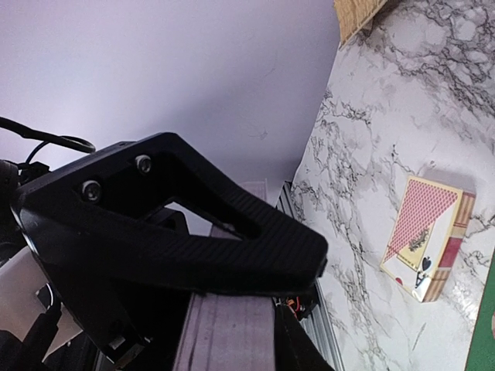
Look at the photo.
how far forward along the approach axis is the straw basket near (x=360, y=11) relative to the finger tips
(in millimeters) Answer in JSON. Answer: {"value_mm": 331}
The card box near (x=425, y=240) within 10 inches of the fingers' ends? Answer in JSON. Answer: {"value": true}
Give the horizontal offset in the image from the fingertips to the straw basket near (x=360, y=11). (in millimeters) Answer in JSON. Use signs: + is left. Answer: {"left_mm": -177}
